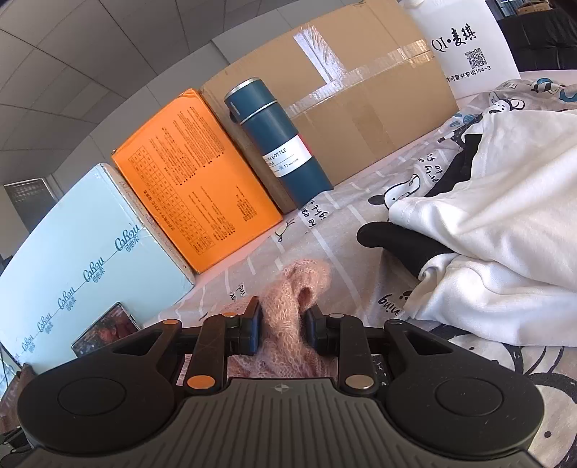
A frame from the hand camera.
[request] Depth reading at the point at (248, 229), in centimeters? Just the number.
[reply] 46.7
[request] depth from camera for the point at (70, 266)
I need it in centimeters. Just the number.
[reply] 35.9
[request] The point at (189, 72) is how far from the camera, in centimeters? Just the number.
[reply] 324.3
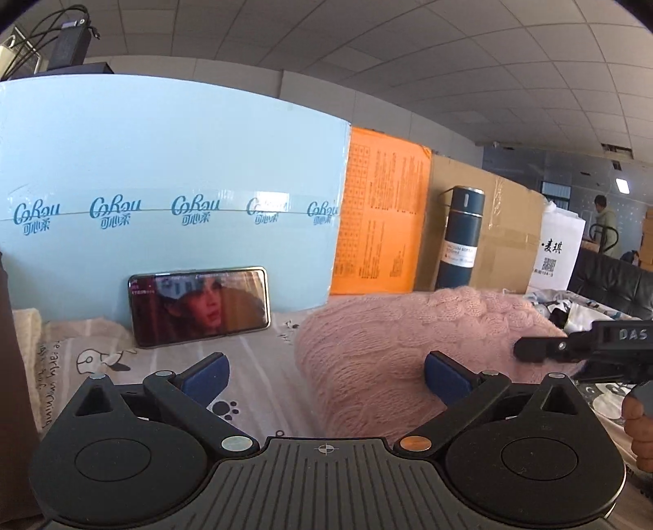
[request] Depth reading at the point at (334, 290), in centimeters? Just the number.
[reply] 51.0
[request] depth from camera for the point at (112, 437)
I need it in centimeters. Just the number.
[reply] 5.2
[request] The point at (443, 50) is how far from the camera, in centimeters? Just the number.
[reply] 224.0
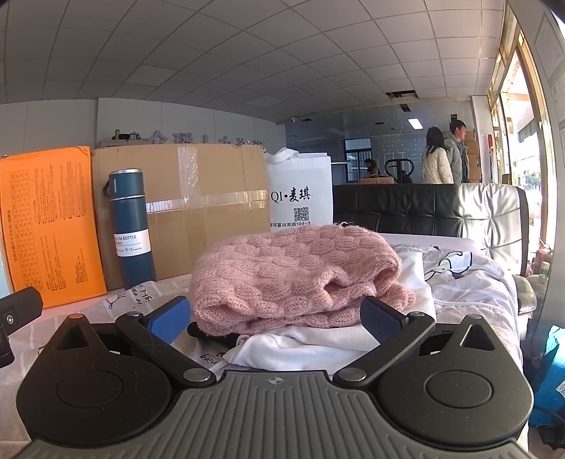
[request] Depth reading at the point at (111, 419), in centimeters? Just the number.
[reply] 3.8
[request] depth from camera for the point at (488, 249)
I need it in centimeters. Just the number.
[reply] 111.0
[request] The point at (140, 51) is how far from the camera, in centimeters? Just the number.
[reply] 210.8
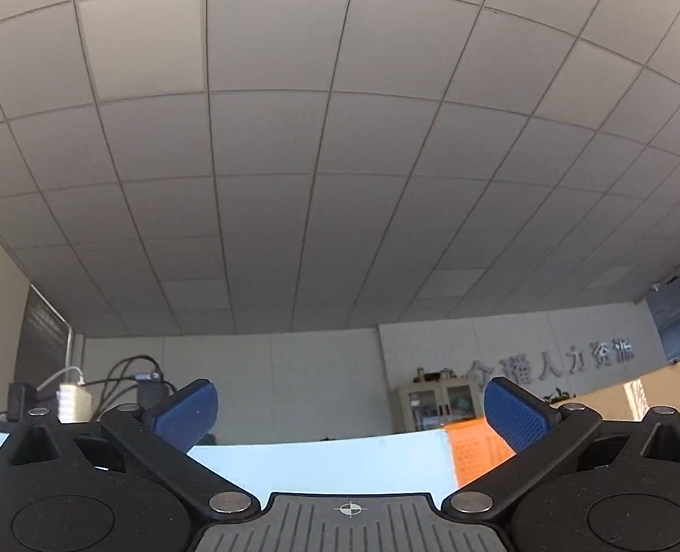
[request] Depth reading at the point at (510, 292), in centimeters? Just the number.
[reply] 421.6
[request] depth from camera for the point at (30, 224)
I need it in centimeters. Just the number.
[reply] 227.3
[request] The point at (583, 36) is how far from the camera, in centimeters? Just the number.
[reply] 158.2
